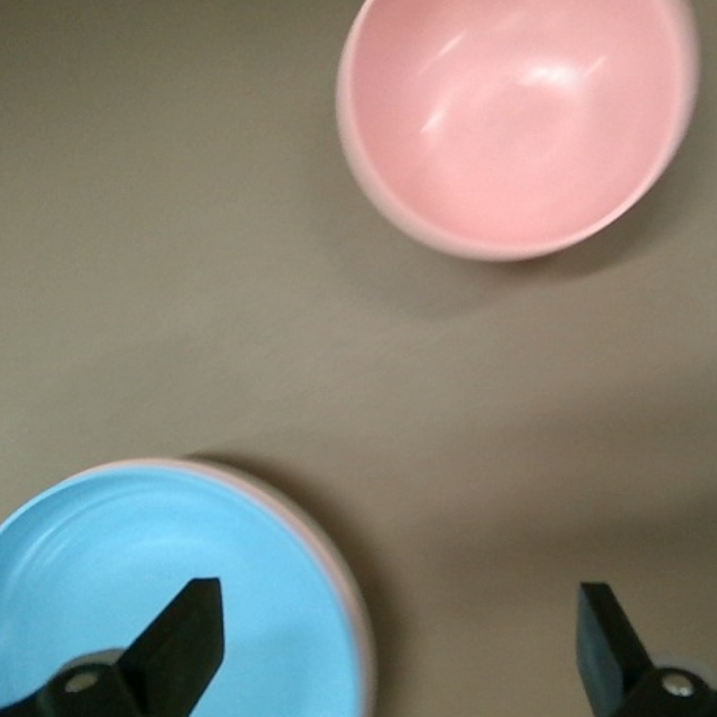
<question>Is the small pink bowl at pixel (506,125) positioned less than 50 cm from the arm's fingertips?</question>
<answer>Yes.</answer>
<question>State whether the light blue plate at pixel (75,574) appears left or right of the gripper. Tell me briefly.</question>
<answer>Easy: left.</answer>
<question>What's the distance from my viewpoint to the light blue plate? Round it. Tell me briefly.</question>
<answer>The depth is 31 cm.</answer>
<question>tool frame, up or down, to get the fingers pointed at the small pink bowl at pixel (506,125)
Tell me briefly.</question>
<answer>The gripper should go up.</answer>
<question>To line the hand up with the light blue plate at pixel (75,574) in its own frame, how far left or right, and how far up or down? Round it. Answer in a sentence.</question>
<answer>The gripper should go 18 cm to the left and 6 cm down.</answer>
